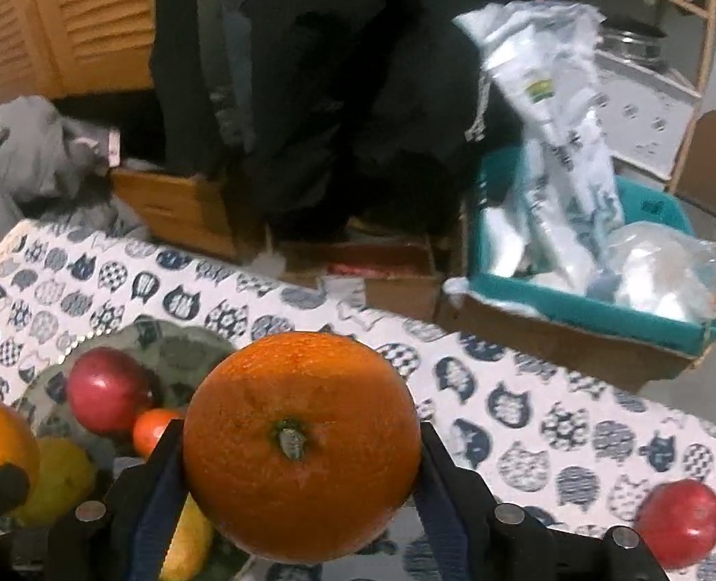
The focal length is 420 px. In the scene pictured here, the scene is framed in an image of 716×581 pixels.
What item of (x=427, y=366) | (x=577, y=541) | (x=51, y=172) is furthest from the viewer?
(x=51, y=172)

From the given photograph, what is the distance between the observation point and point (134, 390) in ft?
0.896

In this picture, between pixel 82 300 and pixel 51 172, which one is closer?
pixel 82 300

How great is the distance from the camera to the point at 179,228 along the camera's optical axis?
87.0 centimetres

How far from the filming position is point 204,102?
526mm

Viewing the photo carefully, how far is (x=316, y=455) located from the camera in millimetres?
82

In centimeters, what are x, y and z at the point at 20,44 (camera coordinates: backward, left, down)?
(-59.0, 70.9, -57.8)

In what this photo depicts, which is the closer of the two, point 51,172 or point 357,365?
point 357,365

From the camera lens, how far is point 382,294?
0.689 meters

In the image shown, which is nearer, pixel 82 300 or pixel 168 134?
pixel 82 300

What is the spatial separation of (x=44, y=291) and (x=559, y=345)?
0.603m

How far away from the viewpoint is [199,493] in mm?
87

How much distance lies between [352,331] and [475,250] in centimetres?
20.7

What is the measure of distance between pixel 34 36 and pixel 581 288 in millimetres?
1065

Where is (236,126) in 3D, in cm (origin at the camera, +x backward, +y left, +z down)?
(-53.5, 15.9, -22.9)

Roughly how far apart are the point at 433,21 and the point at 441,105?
0.109m

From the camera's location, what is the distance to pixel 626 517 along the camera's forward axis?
247 mm

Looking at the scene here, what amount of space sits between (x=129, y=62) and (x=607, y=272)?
0.806 meters

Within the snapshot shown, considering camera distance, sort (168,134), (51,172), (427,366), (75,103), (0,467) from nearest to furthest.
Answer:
(0,467) < (427,366) < (168,134) < (51,172) < (75,103)

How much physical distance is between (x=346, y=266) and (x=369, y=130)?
26.9 centimetres

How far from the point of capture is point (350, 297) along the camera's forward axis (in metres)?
0.691

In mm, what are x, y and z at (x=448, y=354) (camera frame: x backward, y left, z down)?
(-320, -70, 48)

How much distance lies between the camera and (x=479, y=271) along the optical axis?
439 mm
